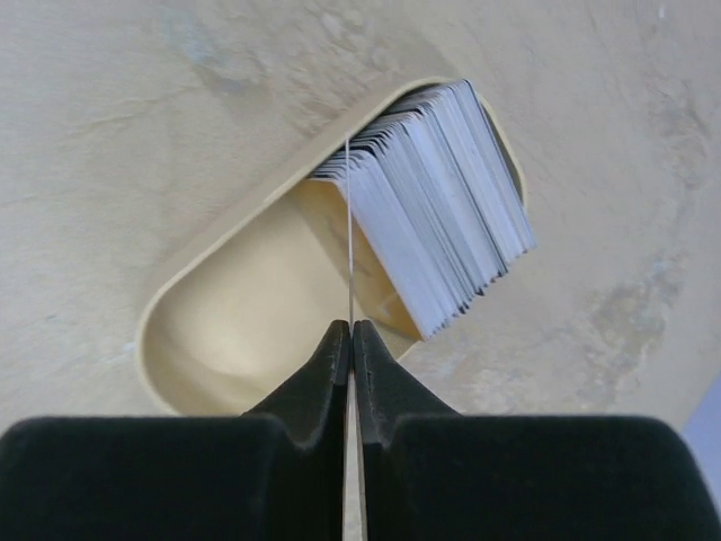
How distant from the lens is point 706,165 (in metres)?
0.358

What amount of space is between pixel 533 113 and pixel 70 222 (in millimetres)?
246

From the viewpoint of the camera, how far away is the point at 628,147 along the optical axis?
0.321 m

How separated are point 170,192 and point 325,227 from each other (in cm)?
7.0

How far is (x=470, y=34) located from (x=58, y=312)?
23.9 centimetres

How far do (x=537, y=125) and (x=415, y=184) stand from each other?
0.433 feet

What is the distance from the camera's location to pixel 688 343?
40.5 centimetres

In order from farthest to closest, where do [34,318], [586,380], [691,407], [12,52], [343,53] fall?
[691,407] → [586,380] → [343,53] → [34,318] → [12,52]

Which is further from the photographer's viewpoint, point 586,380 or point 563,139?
point 586,380

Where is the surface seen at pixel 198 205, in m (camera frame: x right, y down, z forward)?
(-0.073, -0.029, 0.221)

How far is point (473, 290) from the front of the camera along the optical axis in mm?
221

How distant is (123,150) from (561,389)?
31.8cm

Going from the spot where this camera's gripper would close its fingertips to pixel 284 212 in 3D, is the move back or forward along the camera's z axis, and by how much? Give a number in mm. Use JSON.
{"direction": "forward", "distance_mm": 88}

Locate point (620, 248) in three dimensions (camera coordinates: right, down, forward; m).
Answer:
(0.181, -0.015, 0.342)

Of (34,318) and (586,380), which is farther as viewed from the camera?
(586,380)

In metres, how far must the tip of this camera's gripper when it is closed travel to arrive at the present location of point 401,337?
0.087

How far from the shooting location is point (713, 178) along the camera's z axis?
365 mm

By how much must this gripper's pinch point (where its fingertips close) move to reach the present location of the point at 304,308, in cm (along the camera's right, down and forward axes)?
(-2.6, 0.2, 10.5)

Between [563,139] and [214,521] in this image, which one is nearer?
[214,521]

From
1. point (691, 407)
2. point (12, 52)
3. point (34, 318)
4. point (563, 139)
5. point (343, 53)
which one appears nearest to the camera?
point (12, 52)

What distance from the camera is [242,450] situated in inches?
1.28

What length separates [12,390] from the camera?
0.208 metres

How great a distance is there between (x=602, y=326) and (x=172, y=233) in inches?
11.75

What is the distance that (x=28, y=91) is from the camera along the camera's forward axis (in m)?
0.185

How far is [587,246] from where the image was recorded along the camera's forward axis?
328 millimetres

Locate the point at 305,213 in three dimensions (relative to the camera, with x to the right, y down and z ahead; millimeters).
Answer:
(-27, -28, 240)

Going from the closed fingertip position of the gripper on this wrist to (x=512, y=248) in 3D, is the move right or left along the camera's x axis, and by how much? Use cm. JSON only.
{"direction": "right", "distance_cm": 7.2}
